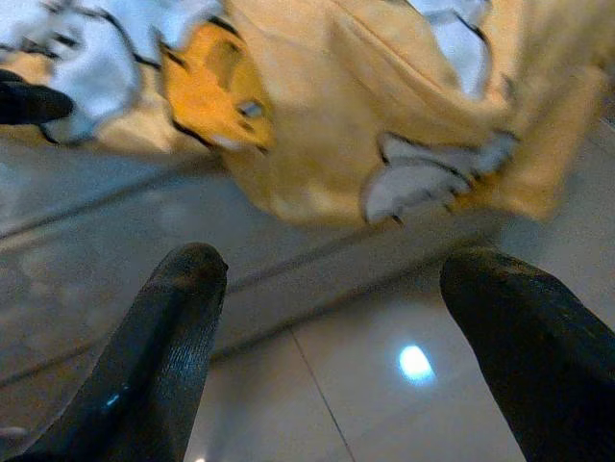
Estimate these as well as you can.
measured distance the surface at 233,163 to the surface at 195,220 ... 0.10 metres
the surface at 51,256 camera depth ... 0.39 metres
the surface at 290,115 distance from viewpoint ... 0.38 metres
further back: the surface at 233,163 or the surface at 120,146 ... the surface at 233,163
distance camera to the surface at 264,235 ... 0.51 metres
